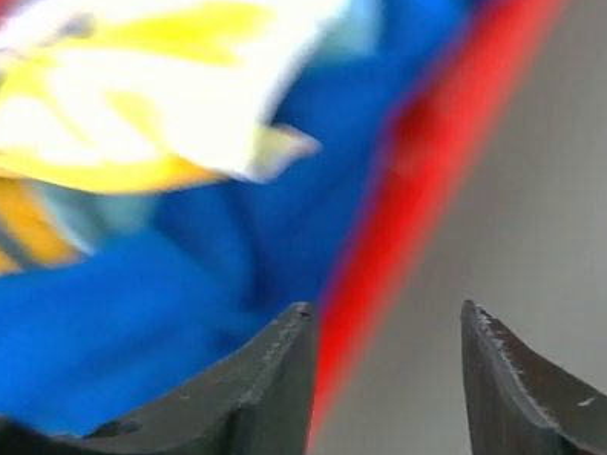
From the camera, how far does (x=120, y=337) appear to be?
0.240 metres

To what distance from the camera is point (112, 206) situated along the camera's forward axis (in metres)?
0.280

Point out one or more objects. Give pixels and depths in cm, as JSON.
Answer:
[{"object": "red bin", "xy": [414, 170], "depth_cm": 26.6}]

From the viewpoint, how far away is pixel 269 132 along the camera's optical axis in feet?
0.913

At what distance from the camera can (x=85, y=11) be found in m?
0.334

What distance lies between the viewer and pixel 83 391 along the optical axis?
228 millimetres

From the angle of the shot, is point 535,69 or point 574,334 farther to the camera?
point 535,69

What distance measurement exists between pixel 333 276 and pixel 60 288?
114 mm

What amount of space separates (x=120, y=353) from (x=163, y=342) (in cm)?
1.6

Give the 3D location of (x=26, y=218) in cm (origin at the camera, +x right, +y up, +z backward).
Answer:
(-12.1, 0.4, -28.1)

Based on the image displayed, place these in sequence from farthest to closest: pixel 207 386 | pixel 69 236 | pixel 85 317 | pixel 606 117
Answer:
pixel 606 117
pixel 69 236
pixel 85 317
pixel 207 386

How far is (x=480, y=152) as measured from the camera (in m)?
0.330

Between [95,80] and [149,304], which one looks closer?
[149,304]

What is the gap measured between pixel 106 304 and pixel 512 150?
0.734 feet

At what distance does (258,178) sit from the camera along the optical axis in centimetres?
28.2

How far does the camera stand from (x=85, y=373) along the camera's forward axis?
232mm

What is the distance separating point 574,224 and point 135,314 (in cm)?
22.7

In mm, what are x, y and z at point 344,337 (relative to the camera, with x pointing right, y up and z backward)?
(17, -45, -242)
